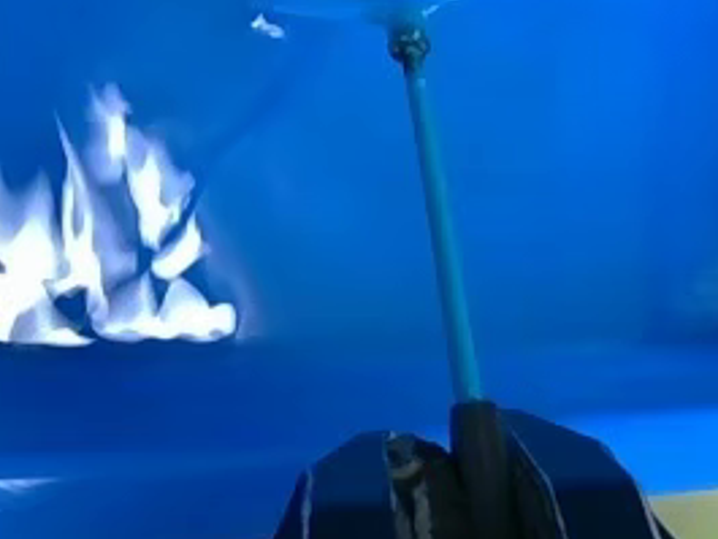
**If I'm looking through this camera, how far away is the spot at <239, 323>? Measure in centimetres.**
17 centimetres from the camera.

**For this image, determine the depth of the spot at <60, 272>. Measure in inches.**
Approximately 6 inches.

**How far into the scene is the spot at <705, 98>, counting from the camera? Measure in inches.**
9 inches.

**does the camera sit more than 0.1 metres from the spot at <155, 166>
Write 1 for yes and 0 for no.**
1

